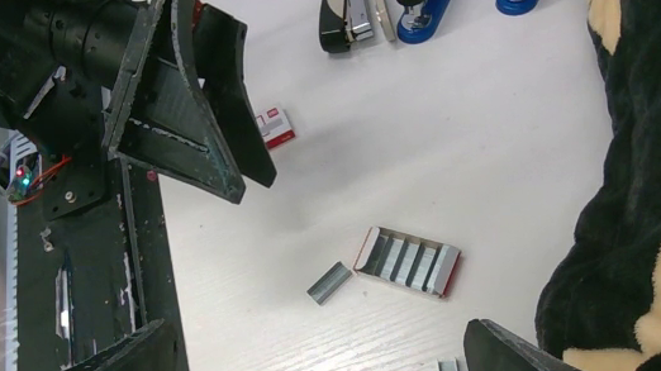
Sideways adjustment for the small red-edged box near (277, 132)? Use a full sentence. In the left-right direction, the small red-edged box near (277, 132) is displaced from the claw by 4.2 cm to the left.
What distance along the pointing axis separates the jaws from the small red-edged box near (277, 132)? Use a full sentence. Moving straight along its axis, the tool tip reaches the level of the small red-edged box near (277, 132) after 32.8 cm.
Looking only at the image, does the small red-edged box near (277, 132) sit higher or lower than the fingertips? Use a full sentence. In the image, the small red-edged box near (277, 132) appears higher than the fingertips.
